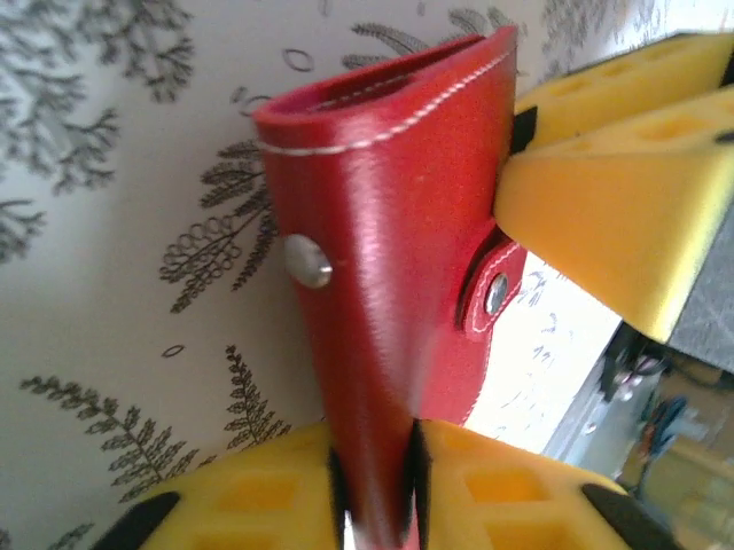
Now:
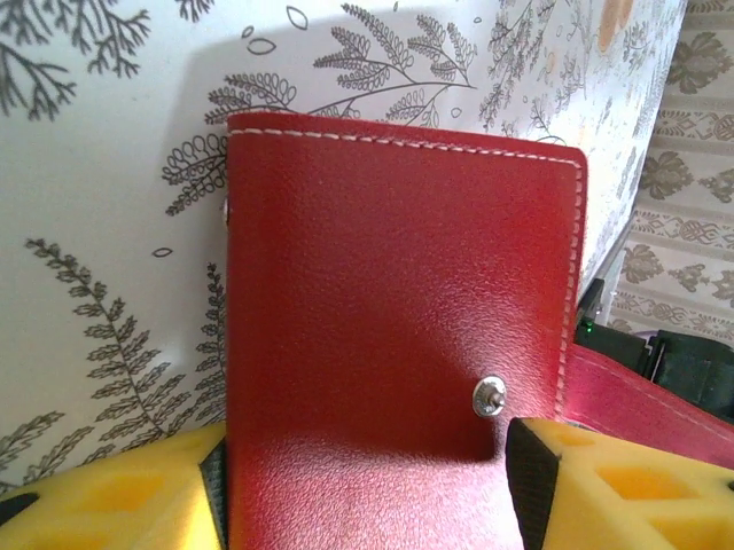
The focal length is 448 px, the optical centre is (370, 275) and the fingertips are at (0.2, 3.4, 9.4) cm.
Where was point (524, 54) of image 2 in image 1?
[588, 16]
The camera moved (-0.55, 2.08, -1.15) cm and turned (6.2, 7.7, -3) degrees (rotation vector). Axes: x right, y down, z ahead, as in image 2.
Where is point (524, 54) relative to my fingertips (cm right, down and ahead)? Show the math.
Same point in image 1: (588, 16)
Lens distortion: small
Corrected for the turn = (588, 16) rotated by (-6.2, -7.7, 3) degrees = (519, 98)
Shift in y = 98 - 54 = 44 px
Pixels from centre = 98 - 275 = -177 px
Depth = (focal length * move down - pixels from centre * move ahead) / shift = (448 * 2.08 - (-177) * (-1.15)) / 44 = (931.84 - 203.55) / 44 = 728.29 / 44 = 16.6 cm
Right of the camera = (x - centre x) * depth / focal length = (524 - 370) * 16.6 / 448 = 5.7 cm
Down from the camera = (y - centre y) * depth / focal length = (54 - 275) * 16.6 / 448 = -8.2 cm
Offset = (right, down, depth) - fingertips = (5.7, -8.2, 16.6) - (0.2, 3.4, 9.4) = (5.5, -11.6, 7.2) cm
Between the fingers? no
